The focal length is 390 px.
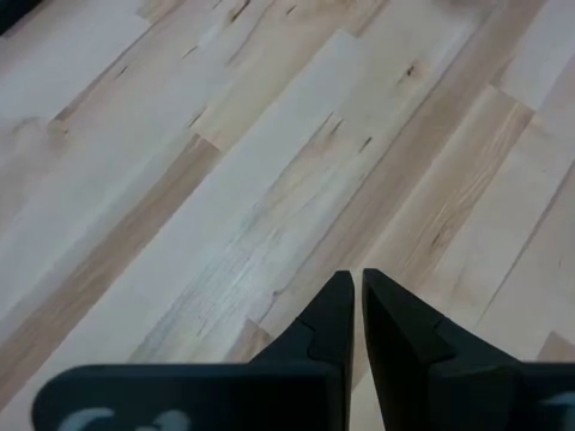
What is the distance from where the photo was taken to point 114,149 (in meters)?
0.314

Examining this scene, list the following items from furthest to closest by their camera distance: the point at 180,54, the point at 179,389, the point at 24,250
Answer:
the point at 180,54 → the point at 24,250 → the point at 179,389

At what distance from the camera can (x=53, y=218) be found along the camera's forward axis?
30.0cm

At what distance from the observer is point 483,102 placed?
302 mm

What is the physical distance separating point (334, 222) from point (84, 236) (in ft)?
0.600

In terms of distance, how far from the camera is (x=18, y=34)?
0.354m

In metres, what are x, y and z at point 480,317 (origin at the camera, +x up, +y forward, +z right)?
(-0.070, 0.254, 0.133)

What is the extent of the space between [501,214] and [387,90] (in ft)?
0.435

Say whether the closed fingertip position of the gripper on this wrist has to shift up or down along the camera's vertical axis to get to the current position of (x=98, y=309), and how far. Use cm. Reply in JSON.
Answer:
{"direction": "down", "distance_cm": 4.5}

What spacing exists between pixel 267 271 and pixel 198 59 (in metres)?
0.190

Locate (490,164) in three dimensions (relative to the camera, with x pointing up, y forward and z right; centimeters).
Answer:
(3.9, 28.6, 15.6)

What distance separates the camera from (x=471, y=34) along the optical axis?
32.2 centimetres

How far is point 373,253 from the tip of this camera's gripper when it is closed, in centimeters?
17.1

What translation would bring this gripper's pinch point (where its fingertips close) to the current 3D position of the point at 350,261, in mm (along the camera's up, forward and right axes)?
(-12, 165, 26)

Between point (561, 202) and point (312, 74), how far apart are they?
21.8 cm

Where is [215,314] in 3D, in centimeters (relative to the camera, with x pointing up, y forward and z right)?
(-6.8, 27.0, -4.9)

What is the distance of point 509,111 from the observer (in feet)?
0.977

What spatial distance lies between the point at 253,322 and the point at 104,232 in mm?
128

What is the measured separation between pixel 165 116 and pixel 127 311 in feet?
0.500

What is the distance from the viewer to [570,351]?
242mm

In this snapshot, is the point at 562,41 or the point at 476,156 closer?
the point at 476,156

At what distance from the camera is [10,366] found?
271 millimetres

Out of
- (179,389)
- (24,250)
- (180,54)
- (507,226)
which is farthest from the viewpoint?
(180,54)

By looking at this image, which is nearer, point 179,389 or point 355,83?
point 179,389

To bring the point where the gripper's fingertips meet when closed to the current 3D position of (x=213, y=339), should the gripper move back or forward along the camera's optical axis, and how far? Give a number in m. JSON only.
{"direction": "forward", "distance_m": 0.157}

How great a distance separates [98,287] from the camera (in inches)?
11.10

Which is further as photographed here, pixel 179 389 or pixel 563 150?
pixel 563 150
